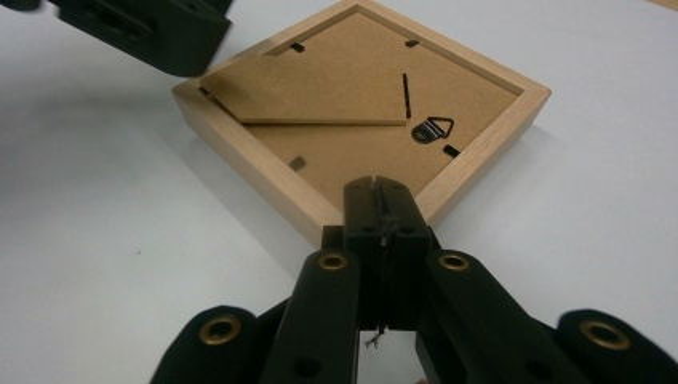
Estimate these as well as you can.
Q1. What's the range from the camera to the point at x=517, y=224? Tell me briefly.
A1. Estimated at 14.9 cm.

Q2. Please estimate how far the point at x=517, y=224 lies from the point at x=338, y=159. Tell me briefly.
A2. It comes to 8.3 cm.

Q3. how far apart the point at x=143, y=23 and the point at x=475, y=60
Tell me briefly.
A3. That's roughly 13.8 cm.

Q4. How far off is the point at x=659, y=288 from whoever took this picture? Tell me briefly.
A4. It's 13.4 cm away.

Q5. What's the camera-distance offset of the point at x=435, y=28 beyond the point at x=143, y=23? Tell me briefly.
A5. Something like 13.6 cm.

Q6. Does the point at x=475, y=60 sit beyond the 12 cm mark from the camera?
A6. Yes.

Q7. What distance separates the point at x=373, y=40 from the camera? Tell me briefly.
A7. Around 17.9 cm.

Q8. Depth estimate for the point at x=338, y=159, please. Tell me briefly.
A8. 13.4 cm.

